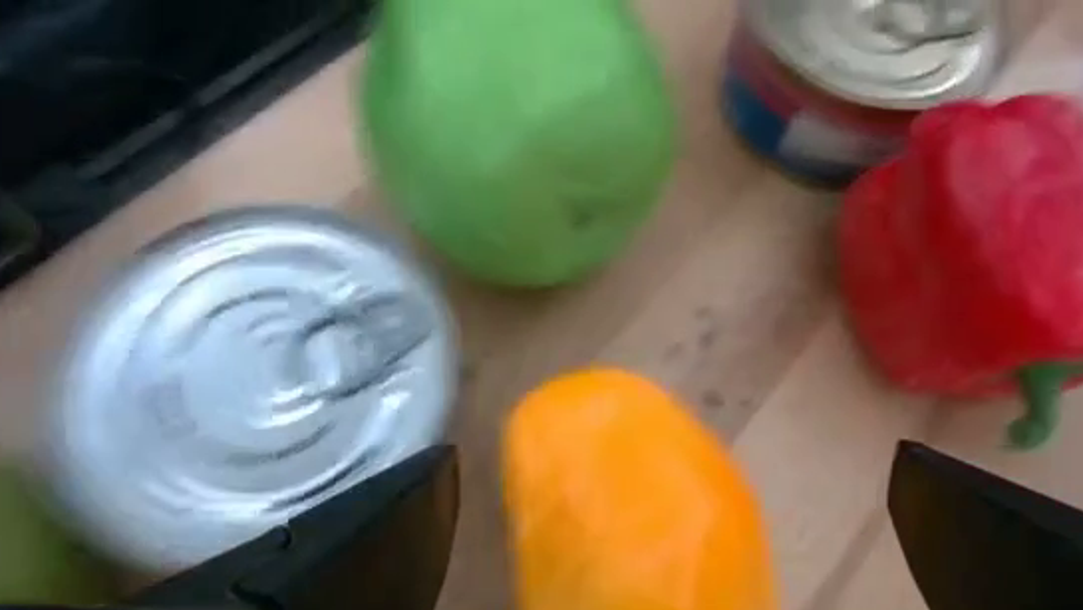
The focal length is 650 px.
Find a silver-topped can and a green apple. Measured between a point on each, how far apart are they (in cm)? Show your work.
Silver-topped can: at (249, 378), depth ≈ 13.2 cm
Green apple: at (517, 130), depth ≈ 13.1 cm
Gap in the image plane ≈ 7.5 cm
Depth gap = 13.2 - 13.1 = 0.1 cm
Straight-line distance = √(gap in the image plane² + depth gap²) = √(7.5² + 0.1²) = 7.5 cm
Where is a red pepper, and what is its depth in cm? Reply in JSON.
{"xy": [1022, 251], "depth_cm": 13.7}
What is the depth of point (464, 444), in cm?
16.5
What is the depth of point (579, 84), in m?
0.131
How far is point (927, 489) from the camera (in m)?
0.093
